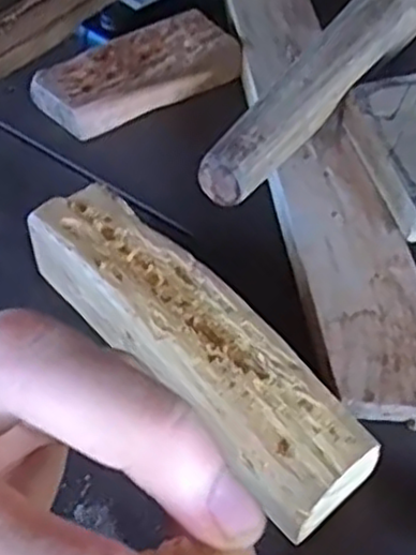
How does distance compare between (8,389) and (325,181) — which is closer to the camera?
(8,389)

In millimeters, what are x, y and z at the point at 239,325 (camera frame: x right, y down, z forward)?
(15, 23, 352)

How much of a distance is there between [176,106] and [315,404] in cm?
27.5

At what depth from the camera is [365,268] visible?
39.8 cm

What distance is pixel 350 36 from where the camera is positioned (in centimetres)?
46.8

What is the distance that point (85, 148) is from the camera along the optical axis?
1.650ft

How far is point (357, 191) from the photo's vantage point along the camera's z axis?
1.439 ft

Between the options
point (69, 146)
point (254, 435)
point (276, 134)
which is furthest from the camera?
point (69, 146)

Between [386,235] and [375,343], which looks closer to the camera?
[375,343]

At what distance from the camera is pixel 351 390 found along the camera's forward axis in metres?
0.347

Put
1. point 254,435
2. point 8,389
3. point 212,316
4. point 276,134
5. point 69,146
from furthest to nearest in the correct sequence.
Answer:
point 69,146 → point 276,134 → point 212,316 → point 254,435 → point 8,389

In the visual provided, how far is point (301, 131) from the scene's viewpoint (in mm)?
422

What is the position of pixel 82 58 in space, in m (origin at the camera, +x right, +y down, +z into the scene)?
(-0.083, -0.143, 0.513)

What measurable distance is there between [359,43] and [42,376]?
39.6cm

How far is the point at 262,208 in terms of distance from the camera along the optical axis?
45.7cm

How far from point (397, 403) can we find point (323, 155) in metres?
0.173

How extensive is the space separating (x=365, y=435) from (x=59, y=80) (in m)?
0.315

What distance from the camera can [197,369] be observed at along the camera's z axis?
0.330 meters

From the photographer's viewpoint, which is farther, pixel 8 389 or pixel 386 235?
pixel 386 235

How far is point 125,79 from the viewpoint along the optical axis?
51.1 centimetres

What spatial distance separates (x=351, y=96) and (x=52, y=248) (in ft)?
0.654

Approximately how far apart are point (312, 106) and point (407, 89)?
0.071 metres

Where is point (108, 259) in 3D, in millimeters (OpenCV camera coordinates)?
(-48, -8, 370)
